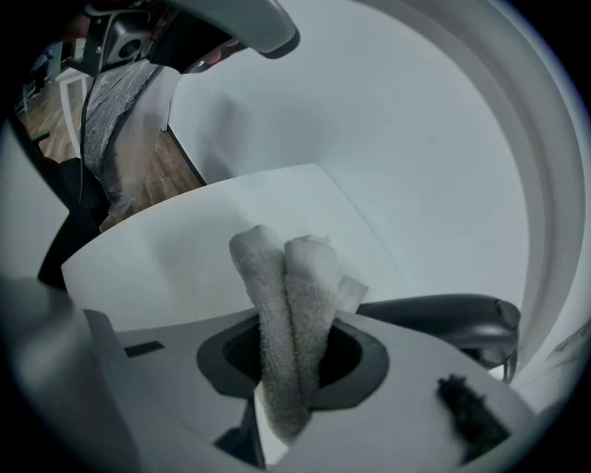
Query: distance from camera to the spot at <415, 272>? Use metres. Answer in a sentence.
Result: The spot at <415, 272> has a depth from the camera of 0.428 m.
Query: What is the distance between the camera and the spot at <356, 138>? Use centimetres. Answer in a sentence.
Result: From the viewpoint of this photo, the spot at <356, 138> is 35.3 cm away.
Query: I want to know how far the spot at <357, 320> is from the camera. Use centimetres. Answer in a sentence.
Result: The camera is separated from the spot at <357, 320> by 7.1 cm.
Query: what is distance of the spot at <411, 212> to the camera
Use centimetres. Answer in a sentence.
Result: The z-distance from the camera to the spot at <411, 212> is 36.0 cm.
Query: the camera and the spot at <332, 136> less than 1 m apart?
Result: yes
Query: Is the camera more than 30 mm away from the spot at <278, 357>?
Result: yes
